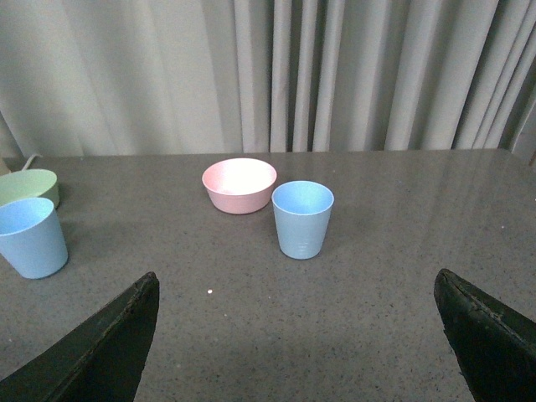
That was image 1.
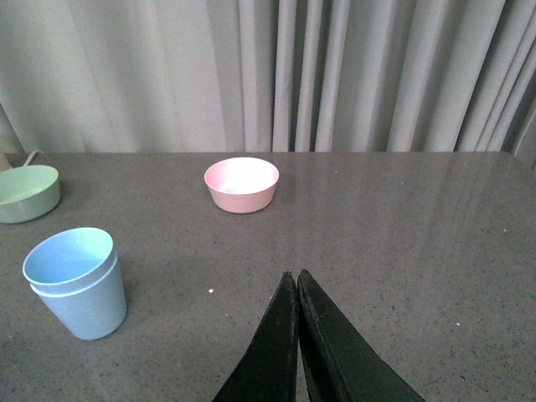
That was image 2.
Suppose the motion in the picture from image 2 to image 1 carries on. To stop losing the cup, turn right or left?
Right
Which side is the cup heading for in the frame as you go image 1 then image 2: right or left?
Left
